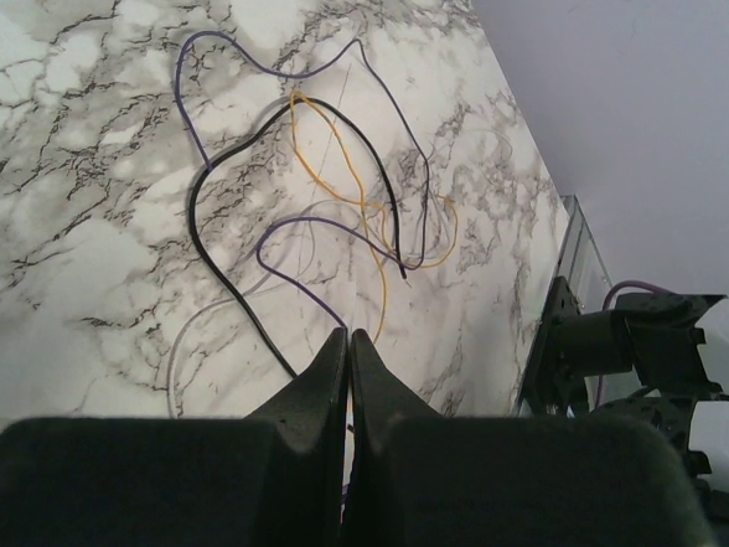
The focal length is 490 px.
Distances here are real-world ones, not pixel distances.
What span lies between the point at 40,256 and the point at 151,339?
4.8 cm

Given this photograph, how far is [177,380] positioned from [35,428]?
0.167 metres

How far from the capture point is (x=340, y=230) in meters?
0.290

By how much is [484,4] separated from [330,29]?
0.413m

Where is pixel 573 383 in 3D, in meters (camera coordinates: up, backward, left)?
(-0.113, -0.500, -0.214)

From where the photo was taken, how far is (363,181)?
0.321 meters

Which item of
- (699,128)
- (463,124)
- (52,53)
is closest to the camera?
(52,53)

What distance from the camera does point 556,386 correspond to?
46.9 centimetres

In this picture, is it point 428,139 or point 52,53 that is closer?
point 52,53

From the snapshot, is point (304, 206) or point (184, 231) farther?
point (304, 206)

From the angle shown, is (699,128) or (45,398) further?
(699,128)

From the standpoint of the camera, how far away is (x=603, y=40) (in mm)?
618

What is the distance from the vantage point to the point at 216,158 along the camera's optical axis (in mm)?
232

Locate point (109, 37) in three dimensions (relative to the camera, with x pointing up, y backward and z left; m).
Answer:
(0.101, -0.204, 0.109)

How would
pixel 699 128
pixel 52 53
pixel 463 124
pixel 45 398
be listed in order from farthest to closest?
pixel 699 128, pixel 463 124, pixel 52 53, pixel 45 398

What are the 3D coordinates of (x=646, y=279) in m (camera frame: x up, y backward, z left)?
(-0.009, -0.750, -0.434)

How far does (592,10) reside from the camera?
607mm

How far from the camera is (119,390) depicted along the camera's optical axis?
17.2 cm

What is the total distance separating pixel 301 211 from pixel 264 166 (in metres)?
0.031

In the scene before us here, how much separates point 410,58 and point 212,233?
283mm

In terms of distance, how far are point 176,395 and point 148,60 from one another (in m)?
0.148

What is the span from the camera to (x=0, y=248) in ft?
0.507

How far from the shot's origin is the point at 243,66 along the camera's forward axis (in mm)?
262
